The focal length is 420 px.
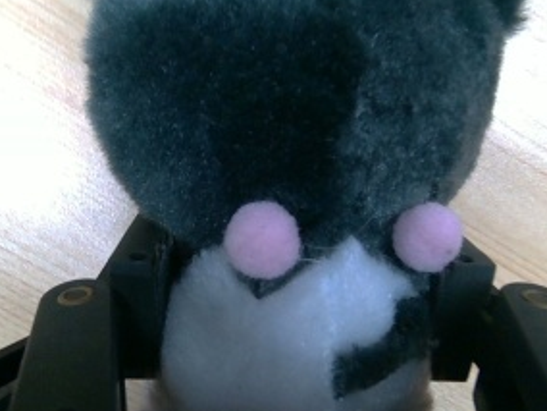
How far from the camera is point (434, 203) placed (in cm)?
6.9

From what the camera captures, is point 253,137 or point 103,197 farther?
point 103,197

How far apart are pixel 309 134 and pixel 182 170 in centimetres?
2.0

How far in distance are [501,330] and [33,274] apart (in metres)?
0.106

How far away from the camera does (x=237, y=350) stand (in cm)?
6.9

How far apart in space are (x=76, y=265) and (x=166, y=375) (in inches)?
1.85

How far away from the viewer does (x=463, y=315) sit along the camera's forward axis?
0.078 m

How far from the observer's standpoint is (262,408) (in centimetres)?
6.8

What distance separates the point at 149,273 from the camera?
7.2cm

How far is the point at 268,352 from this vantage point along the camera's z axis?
6.8 cm

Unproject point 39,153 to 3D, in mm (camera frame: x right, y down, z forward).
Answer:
(-59, -13, 101)

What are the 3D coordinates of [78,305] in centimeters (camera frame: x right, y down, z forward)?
(-3.2, 1.7, 6.7)

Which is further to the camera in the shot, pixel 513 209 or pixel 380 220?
pixel 513 209

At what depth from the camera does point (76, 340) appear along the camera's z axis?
5.9 centimetres

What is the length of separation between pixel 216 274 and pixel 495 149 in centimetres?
8.0

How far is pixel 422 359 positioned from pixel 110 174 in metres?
0.081

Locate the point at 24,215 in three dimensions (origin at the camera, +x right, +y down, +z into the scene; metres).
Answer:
(-0.064, 0.002, 0.103)

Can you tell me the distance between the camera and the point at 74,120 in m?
0.100

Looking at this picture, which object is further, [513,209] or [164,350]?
[513,209]

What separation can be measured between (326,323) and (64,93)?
3.22 inches

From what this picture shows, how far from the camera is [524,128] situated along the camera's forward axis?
108mm
